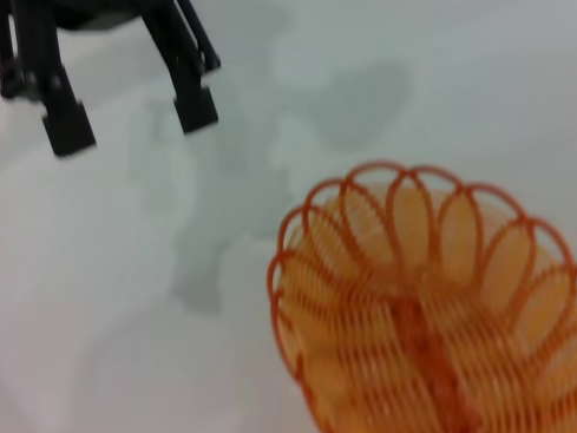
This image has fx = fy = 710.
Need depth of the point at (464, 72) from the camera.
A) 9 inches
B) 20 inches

B)

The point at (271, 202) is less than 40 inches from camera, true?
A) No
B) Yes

B)

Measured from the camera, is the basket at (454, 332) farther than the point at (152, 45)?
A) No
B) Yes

A)

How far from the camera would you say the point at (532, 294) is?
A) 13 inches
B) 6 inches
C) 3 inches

A)

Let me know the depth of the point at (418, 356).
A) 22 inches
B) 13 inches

B)

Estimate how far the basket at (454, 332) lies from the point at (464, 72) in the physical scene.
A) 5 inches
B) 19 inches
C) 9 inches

C)

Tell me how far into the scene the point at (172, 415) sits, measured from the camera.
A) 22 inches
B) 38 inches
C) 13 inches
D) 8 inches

C)

